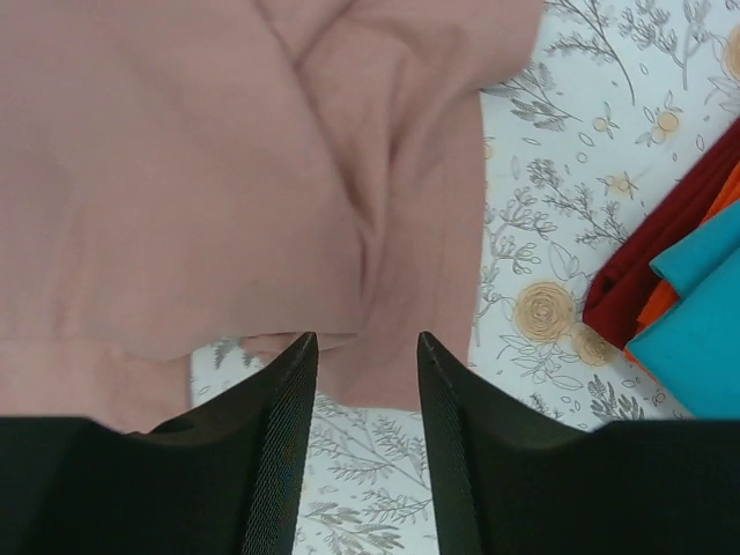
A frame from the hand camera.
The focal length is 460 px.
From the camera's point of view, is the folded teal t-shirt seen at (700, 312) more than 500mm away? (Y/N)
N.

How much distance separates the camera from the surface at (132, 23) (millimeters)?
Roughly 269mm.

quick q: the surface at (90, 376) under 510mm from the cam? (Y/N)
Y.

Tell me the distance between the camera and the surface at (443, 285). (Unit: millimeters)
Roughly 286mm.

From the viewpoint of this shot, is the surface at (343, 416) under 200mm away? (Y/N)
N.

